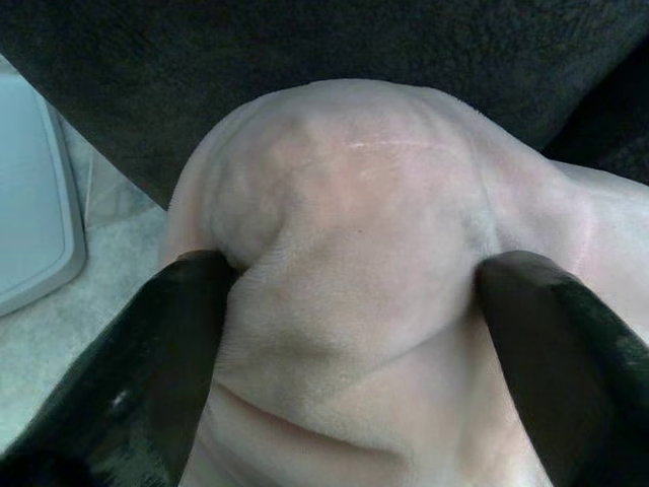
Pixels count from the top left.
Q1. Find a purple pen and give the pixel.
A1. There isn't a purple pen in this view.

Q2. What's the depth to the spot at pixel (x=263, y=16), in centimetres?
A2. About 9.1 cm.

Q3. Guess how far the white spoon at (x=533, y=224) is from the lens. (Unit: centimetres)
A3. I can't tell, because I don't see any white spoon.

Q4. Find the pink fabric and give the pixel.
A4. (x=355, y=233)

